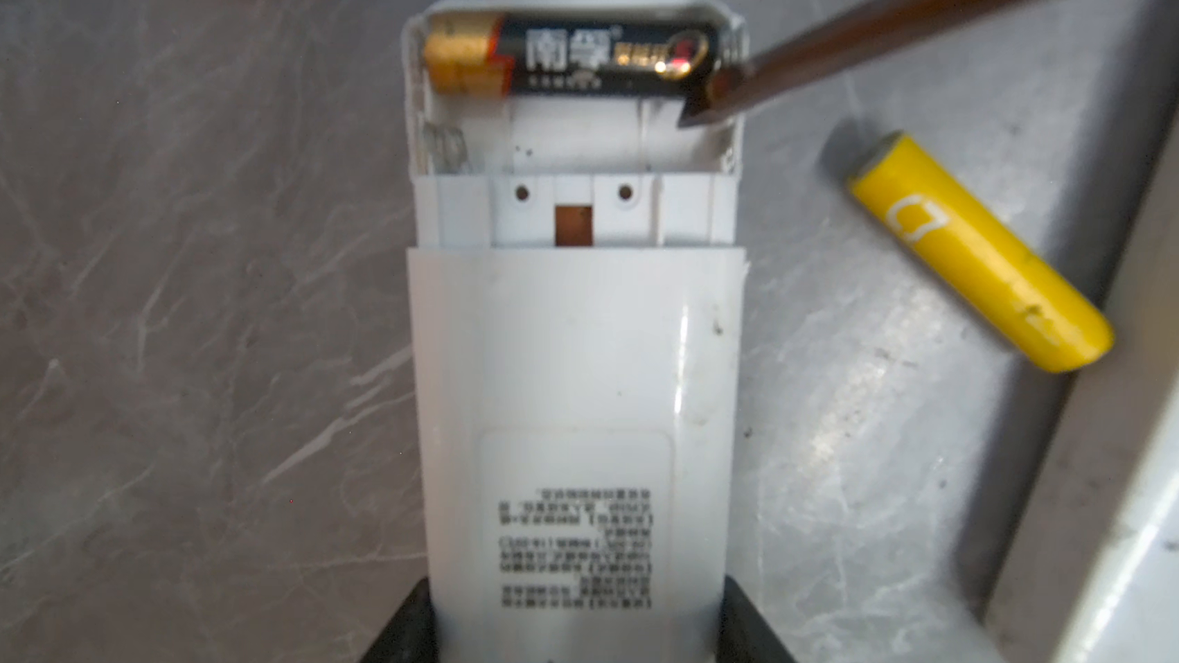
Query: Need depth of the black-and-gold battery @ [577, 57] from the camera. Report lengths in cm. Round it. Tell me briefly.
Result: The z-distance from the camera to the black-and-gold battery @ [577, 57] is 7 cm.
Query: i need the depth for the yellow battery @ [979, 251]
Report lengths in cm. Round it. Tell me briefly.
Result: The yellow battery @ [979, 251] appears at a camera distance of 7 cm.
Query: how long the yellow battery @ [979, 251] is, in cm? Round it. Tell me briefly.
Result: The true length of the yellow battery @ [979, 251], not its pixel size, is 4 cm.
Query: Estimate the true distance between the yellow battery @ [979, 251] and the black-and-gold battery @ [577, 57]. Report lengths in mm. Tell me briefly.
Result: From the yellow battery @ [979, 251] to the black-and-gold battery @ [577, 57] it is 65 mm.
